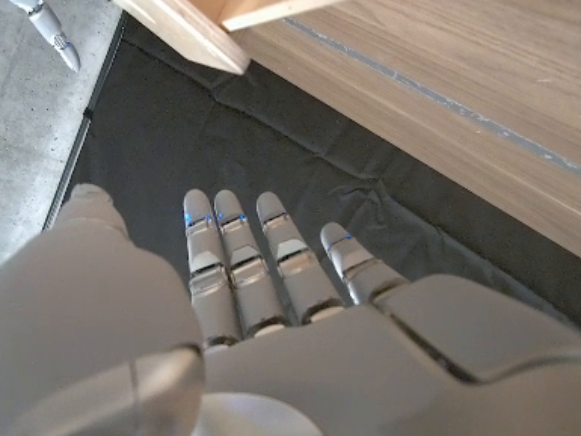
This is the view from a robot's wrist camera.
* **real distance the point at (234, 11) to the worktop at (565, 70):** 0.205 m.
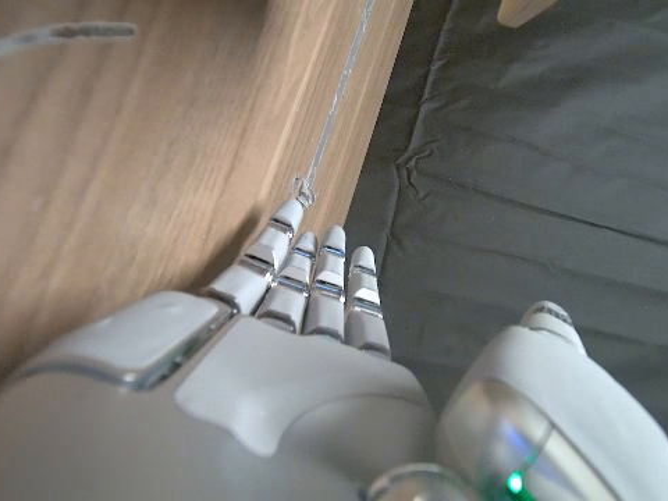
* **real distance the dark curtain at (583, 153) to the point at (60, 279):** 0.710 m.
